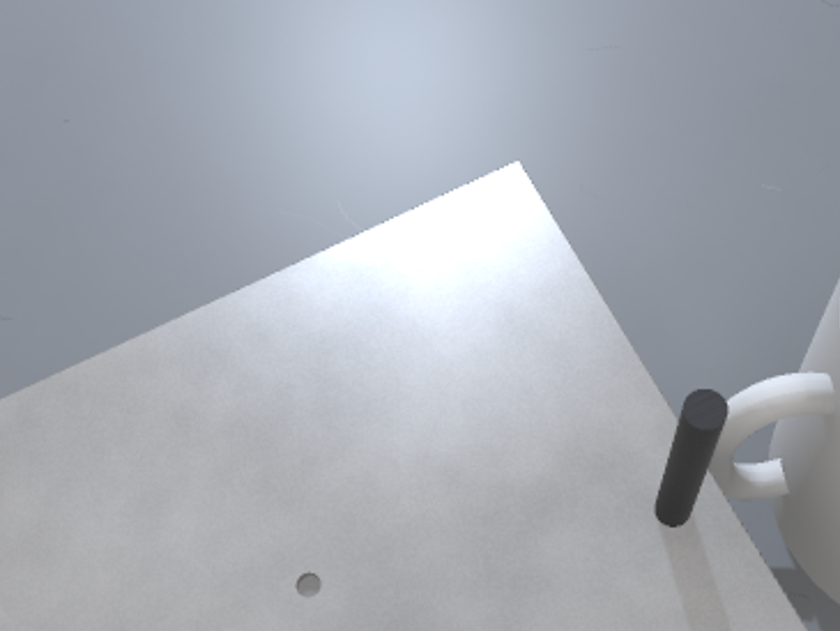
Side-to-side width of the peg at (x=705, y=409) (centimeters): 0.9 cm
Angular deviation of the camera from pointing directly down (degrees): 27 degrees
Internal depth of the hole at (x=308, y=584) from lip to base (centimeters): 0.3 cm
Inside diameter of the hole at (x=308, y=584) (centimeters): 0.6 cm
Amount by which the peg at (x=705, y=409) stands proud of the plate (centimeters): 6.4 cm
